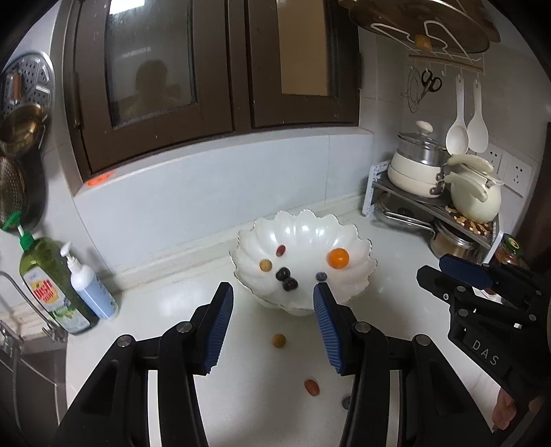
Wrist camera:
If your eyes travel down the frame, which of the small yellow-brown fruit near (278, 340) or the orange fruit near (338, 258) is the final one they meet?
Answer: the small yellow-brown fruit
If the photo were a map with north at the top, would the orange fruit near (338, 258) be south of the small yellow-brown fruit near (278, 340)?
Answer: no
